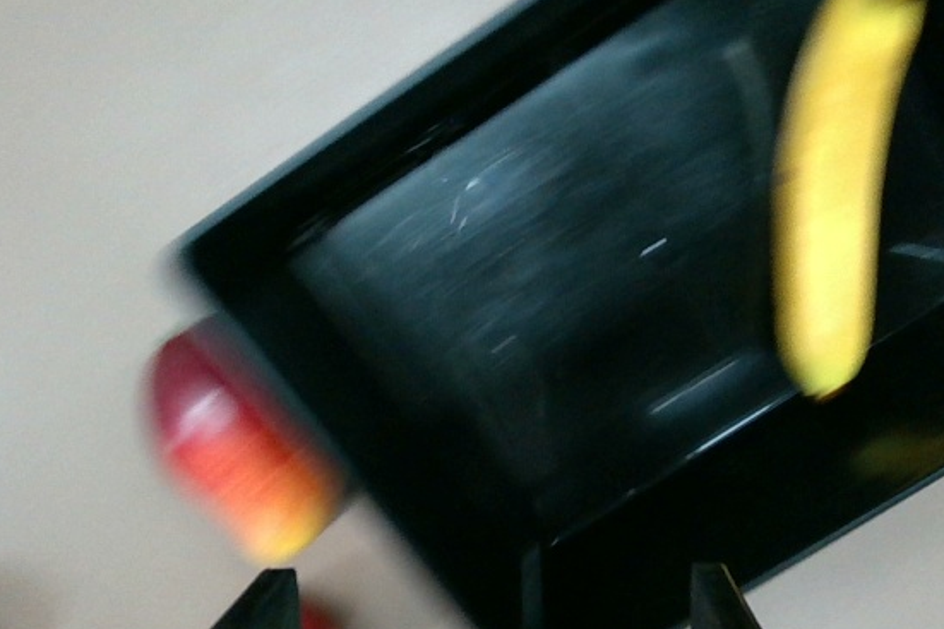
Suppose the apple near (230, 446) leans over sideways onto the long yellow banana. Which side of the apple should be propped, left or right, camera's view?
Right
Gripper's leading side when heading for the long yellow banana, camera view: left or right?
Right
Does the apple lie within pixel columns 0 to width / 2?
Yes
